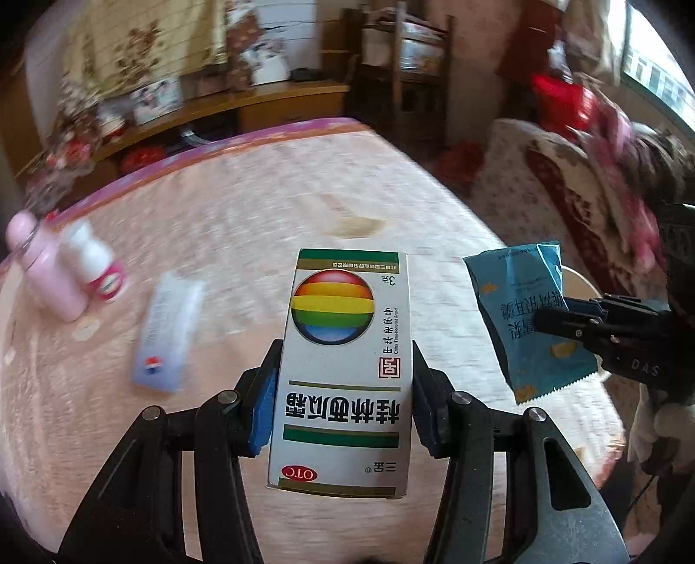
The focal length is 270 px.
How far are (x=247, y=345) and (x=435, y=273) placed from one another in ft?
0.707

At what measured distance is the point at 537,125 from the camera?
2.188ft

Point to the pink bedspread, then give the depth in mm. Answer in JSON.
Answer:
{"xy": [261, 208], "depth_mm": 354}

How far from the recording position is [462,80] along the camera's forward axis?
42.69 inches

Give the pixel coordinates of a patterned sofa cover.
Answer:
(565,174)

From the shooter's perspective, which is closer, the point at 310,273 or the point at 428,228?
the point at 310,273

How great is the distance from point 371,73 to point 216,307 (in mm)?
1449

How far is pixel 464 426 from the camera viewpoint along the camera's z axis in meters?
0.062

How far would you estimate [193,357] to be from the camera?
0.721 feet

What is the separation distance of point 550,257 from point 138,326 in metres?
0.387

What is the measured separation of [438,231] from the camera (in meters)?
0.340

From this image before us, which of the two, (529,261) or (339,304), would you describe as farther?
(529,261)

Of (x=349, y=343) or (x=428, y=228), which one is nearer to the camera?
(x=349, y=343)

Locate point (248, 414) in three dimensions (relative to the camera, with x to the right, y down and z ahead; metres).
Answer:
(-0.028, 0.038, 0.068)

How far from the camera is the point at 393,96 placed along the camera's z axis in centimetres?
105.3

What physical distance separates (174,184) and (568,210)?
3.205ft

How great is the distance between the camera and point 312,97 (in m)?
1.087

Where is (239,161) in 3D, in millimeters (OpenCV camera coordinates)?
(-198, -234, 446)

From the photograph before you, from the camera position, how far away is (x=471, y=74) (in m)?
1.050
